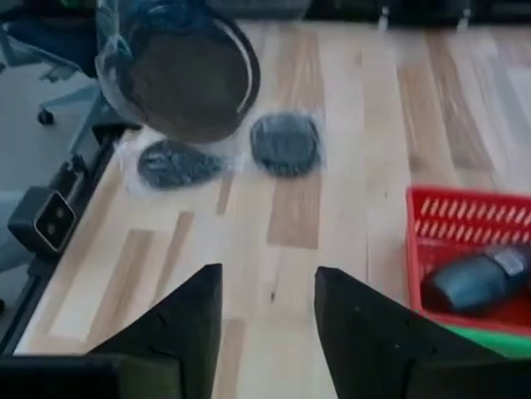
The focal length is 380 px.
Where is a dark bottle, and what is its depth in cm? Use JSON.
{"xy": [485, 277], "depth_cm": 26.9}
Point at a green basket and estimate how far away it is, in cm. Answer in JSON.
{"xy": [515, 346], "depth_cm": 22.8}
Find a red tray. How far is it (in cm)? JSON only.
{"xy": [460, 221], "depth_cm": 31.5}
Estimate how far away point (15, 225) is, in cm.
31.6
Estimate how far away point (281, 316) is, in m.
0.305
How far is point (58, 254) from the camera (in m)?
0.347
